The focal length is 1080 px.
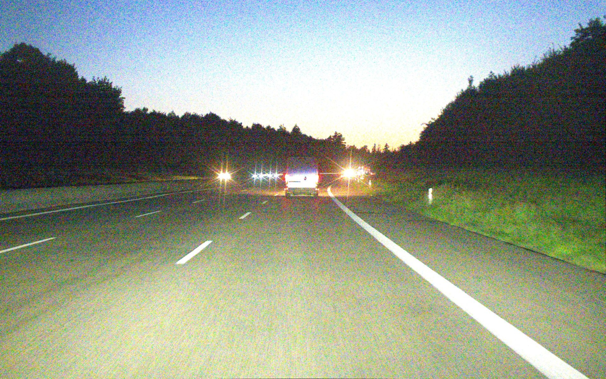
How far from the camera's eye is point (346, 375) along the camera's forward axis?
8.07 metres

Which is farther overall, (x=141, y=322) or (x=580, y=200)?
(x=580, y=200)

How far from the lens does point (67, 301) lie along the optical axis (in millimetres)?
12387

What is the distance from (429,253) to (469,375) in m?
12.3

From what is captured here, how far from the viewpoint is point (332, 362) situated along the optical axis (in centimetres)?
864

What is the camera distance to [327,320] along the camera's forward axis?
36.5ft

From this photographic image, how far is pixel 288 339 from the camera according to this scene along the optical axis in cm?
977

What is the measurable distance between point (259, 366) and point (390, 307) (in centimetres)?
397

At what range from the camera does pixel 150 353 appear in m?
8.93

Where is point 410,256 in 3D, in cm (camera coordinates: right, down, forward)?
(200, 128, 1966)

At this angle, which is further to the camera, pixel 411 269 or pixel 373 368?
pixel 411 269

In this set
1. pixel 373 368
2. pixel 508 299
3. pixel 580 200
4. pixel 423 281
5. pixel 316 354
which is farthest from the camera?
pixel 580 200

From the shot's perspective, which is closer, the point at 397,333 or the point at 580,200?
the point at 397,333

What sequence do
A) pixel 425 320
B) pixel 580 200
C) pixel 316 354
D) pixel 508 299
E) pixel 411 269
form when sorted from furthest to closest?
1. pixel 580 200
2. pixel 411 269
3. pixel 508 299
4. pixel 425 320
5. pixel 316 354

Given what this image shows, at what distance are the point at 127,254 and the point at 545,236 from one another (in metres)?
10.00

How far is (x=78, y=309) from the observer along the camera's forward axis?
11.7 metres

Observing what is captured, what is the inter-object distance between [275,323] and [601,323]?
133 inches

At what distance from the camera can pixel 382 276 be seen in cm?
1605

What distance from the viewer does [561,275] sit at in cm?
1652

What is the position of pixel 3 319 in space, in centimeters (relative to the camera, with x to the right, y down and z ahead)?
(-298, 133, 1084)

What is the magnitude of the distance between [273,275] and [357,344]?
249 inches

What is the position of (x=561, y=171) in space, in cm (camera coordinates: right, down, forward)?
(960, -52, 3991)

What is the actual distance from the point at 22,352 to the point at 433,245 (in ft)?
48.6
